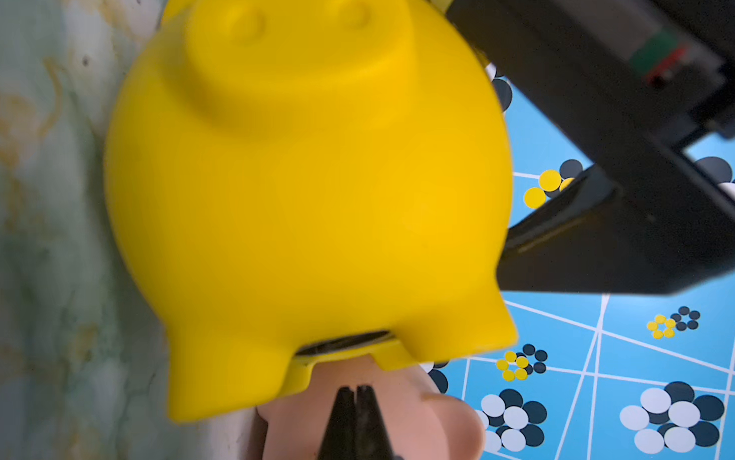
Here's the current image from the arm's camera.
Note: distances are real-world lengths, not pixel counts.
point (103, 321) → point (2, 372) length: 2.3 centimetres
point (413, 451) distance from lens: 14.9 centimetres
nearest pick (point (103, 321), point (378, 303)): Point (378, 303)
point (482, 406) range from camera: 66.3 centimetres
